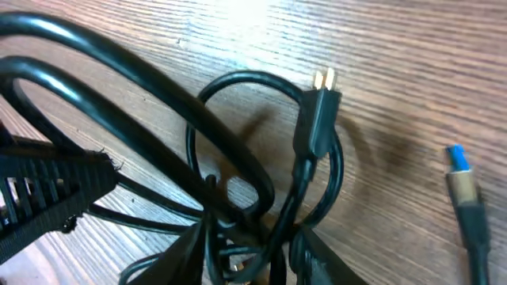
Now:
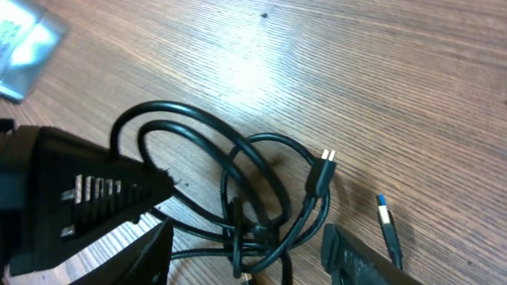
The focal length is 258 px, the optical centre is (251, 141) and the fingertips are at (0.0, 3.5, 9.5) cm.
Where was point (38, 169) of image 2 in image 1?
out of view
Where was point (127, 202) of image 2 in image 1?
[39, 204]
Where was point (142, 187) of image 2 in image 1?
[63, 179]
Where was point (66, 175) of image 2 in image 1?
out of view
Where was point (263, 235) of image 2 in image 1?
[235, 234]
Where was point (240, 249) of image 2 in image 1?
[215, 255]
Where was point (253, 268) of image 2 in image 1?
[239, 279]
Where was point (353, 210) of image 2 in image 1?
[384, 174]
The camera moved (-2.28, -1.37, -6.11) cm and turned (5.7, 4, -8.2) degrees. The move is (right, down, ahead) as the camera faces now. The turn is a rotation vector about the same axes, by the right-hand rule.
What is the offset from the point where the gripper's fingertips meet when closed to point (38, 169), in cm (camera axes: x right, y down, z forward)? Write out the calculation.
In image 1: out of view, so can't triangulate
Depth by eye ≈ 11.3 cm
Right of the camera ≈ -9.5 cm
Down from the camera ≈ 1.2 cm
Offset = (right, down, depth) − fingertips = (-9.5, 1.2, 11.3) − (0.0, 3.5, 9.5) = (-9.5, -2.3, 1.8) cm
Would the fingertips close on that exact spot? no
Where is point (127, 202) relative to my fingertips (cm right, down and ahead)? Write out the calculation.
In image 1: (39, 204)
Lens distortion: small
Corrected for the turn = (39, 204) rotated by (-5.7, -4, 8.2) degrees = (-9, 201)
Shift in x = -9 − 127 = -136 px
Pixels from centre = -9 − 251 = -260 px
Depth = (focal length × move right − pixels from centre × move ahead) ÷ shift = (258 × (-2.28) − (-260) × (-6.11)) ÷ (-136) = (-588.24 − 1588.6) ÷ (-136) = -2176.84 ÷ (-136) = 16.0 cm
Right of the camera = (x − centre x) × depth ÷ focal length = (127 − 251) × 16.0 ÷ 258 = -7.7 cm
Down from the camera = (y − centre y) × depth ÷ focal length = (202 − 141) × 16.0 ÷ 258 = 3.8 cm
Offset = (right, down, depth) − fingertips = (-7.7, 3.8, 16.0) − (0.0, 3.5, 9.5) = (-7.7, 0.3, 6.5) cm
Would the fingertips close on that exact spot? no
